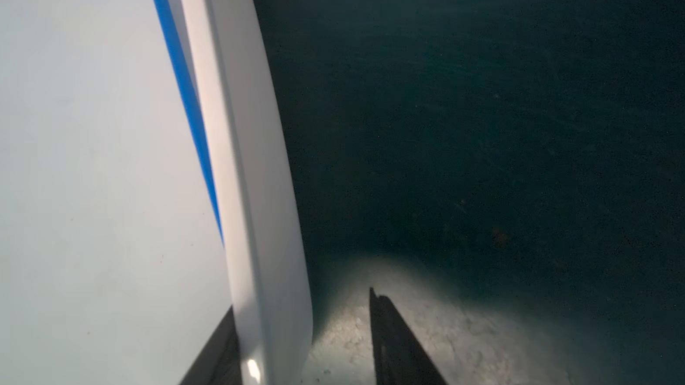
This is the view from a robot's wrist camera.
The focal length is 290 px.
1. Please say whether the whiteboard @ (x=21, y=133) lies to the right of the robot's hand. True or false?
False.
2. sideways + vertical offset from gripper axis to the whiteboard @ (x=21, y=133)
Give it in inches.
5.2 in left and 1.4 in up.
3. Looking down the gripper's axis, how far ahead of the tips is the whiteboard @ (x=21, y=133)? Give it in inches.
2.5 in.
